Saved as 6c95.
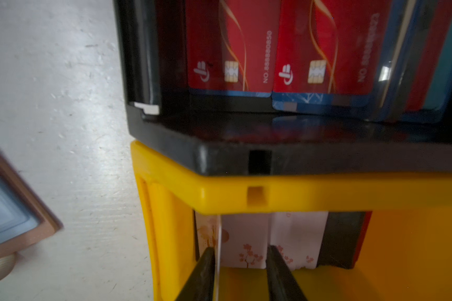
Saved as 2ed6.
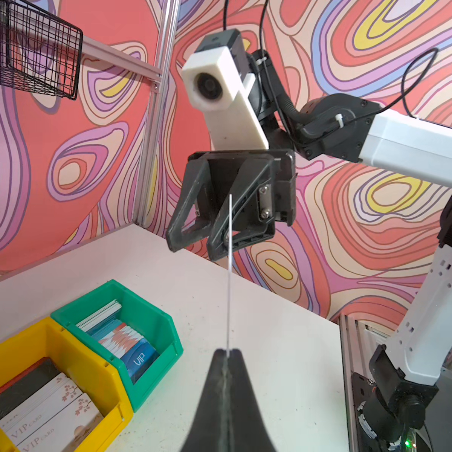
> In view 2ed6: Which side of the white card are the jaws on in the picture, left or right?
right
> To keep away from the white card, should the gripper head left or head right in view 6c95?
left
